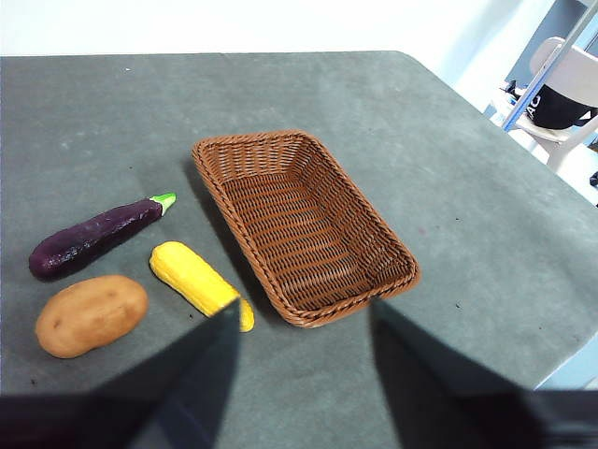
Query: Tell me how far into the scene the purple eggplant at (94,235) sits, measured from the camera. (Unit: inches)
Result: About 17.3 inches
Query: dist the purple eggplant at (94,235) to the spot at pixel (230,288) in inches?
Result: About 5.9 inches
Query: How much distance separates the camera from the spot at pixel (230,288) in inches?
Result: About 17.6 inches
